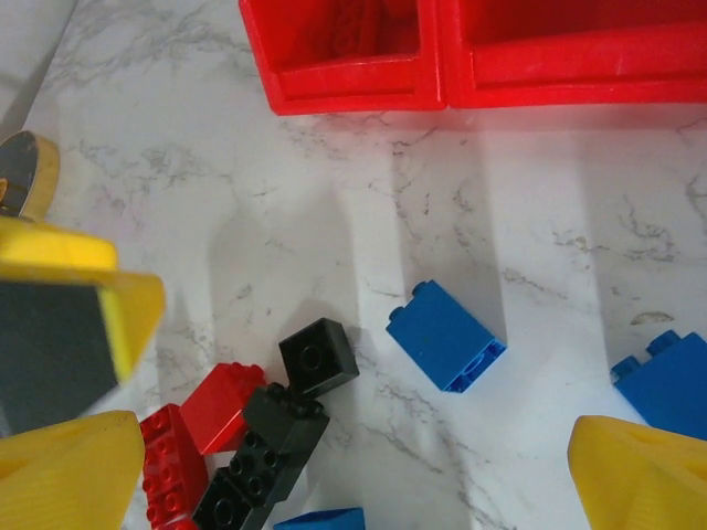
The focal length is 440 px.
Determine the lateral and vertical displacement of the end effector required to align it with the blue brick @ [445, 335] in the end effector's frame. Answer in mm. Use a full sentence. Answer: The sideways and vertical offset from the gripper's axis to the blue brick @ [445, 335] is 38 millimetres right and 31 millimetres down.
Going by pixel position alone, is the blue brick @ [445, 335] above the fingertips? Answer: Yes.
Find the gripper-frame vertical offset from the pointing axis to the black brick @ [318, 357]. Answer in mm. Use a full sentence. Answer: The up/down move of the end effector in its own frame that lines it up with the black brick @ [318, 357] is 63 millimetres down.
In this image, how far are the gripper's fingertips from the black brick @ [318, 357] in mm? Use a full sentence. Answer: Measured from the fingertips, the black brick @ [318, 357] is 132 millimetres away.
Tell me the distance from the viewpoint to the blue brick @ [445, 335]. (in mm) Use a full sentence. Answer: The camera is separated from the blue brick @ [445, 335] by 185 millimetres.
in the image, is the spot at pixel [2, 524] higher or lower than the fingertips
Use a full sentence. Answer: In the image, the spot at pixel [2, 524] appears lower than the fingertips.
